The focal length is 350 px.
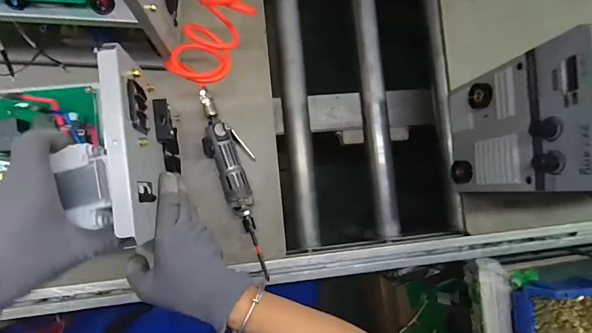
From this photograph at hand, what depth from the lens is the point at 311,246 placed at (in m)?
0.61

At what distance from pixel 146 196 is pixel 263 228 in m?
0.27

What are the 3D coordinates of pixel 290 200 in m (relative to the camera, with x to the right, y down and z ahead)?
(-0.009, 0.060, 0.613)

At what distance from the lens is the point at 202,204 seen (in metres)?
0.57

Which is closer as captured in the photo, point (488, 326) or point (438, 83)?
point (488, 326)

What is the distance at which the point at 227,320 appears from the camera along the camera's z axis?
34.0cm

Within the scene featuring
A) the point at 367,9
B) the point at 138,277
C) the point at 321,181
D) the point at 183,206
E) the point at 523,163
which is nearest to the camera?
the point at 138,277

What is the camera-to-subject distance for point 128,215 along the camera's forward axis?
29.0cm

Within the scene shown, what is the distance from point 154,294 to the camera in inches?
13.45

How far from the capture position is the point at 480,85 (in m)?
0.53

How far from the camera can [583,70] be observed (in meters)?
0.37

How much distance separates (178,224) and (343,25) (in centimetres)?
52.7

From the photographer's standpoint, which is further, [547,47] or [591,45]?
[547,47]

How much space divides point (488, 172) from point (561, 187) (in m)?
0.13

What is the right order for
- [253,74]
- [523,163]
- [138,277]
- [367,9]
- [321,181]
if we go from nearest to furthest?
[138,277], [523,163], [253,74], [367,9], [321,181]

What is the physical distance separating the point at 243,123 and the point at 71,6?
0.28 m

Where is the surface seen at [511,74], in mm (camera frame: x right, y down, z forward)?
(295, -125, 474)

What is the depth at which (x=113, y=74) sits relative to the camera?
0.30 meters

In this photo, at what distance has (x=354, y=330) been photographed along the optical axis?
15.46 inches

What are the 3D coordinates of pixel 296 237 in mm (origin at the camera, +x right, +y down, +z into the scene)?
(0, 123, 605)

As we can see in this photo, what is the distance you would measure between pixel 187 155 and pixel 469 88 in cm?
46.7

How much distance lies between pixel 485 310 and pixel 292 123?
1.527 ft

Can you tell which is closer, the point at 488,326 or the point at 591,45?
the point at 591,45
